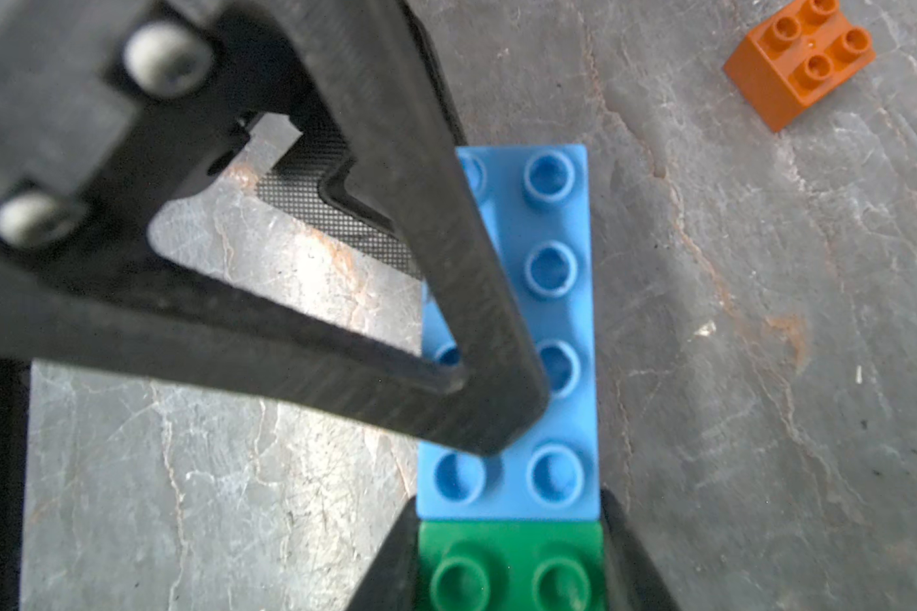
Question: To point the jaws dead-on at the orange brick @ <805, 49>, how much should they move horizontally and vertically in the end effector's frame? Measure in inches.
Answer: Right by 4.0 in, then up by 3.2 in

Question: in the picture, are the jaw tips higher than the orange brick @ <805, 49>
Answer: No

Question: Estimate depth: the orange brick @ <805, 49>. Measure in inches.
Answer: 5.9 in

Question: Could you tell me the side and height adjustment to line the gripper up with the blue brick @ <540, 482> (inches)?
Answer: Right by 0.2 in, then up by 0.9 in

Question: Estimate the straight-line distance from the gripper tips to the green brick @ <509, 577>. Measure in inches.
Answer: 0.9 in

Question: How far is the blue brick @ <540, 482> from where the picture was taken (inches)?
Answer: 2.9 in

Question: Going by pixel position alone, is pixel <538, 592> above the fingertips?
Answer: No

